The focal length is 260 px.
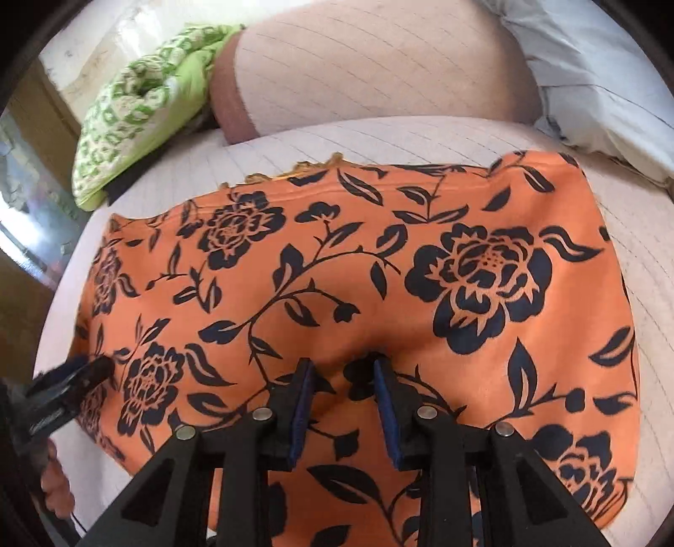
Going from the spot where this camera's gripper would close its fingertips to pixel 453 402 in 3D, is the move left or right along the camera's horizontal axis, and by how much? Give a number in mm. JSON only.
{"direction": "right", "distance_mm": 48}

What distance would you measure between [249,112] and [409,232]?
375 mm

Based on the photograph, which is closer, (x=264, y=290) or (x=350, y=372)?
(x=350, y=372)

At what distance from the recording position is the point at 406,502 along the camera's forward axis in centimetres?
8.8

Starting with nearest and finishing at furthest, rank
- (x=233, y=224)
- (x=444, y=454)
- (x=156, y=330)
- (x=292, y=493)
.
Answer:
(x=444, y=454) < (x=292, y=493) < (x=156, y=330) < (x=233, y=224)

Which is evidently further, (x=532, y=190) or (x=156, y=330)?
(x=156, y=330)

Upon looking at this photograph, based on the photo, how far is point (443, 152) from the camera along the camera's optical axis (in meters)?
0.230

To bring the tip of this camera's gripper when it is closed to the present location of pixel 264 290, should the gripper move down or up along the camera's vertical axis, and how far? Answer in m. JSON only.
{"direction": "up", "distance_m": 0.040}

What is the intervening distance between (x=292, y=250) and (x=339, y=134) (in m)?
0.232

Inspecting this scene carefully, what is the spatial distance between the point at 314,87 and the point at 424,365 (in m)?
0.381

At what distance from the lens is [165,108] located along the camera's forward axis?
0.246 m

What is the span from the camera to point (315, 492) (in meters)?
0.097

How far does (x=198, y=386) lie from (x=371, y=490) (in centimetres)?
10.8

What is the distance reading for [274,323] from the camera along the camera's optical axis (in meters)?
0.138

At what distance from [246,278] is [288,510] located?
13.7 centimetres

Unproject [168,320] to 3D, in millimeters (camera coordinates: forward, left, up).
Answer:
(155, 123, -17)

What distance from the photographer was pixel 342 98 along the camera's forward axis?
0.953 ft

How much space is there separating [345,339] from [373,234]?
62mm

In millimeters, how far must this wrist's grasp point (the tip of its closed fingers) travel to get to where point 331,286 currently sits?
43

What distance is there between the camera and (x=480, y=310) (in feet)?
0.350

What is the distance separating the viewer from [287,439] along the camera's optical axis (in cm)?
7.2

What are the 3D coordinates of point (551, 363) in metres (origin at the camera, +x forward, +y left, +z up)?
(0.095, -0.105, -0.033)

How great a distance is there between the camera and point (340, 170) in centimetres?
17.7

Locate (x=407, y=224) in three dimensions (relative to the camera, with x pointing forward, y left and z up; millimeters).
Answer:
(145, -39, 42)

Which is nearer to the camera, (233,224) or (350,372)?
(350,372)

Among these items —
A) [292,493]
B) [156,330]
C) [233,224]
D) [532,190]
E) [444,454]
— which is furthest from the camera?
[233,224]

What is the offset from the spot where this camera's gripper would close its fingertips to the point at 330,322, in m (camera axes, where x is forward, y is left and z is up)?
(0.001, 0.006, 0.023)
